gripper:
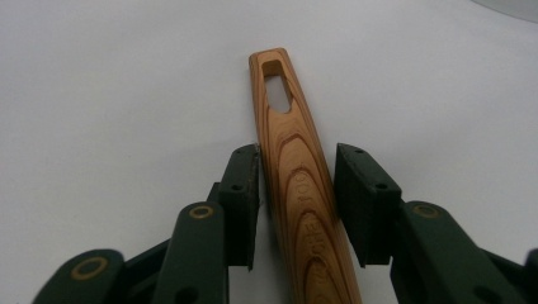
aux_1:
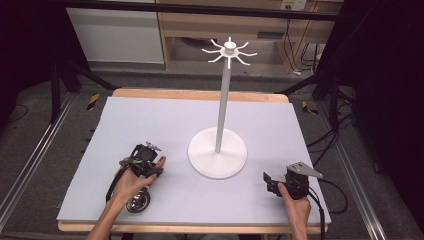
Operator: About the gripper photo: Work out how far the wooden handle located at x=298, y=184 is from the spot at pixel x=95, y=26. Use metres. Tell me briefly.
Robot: My estimate is 0.114 m.
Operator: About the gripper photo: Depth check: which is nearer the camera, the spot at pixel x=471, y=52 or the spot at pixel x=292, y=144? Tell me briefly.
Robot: The spot at pixel x=292, y=144 is the nearer one.
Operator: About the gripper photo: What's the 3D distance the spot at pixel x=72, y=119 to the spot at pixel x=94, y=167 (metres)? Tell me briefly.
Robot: Best guess: 0.023 m.
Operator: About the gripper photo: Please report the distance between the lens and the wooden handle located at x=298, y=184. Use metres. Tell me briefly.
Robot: Close to 0.084 m.
